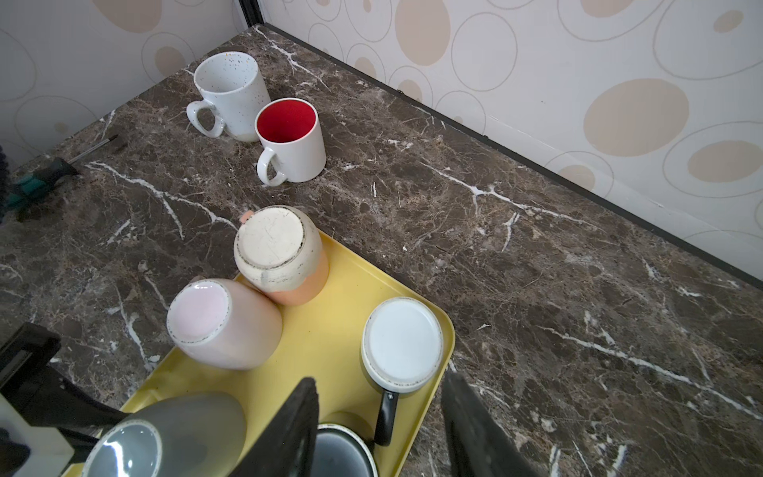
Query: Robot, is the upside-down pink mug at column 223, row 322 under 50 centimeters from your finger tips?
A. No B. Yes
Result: B
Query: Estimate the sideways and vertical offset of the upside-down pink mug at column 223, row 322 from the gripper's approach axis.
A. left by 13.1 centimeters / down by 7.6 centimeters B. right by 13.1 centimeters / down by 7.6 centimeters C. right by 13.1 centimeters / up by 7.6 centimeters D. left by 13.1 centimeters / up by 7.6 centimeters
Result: A
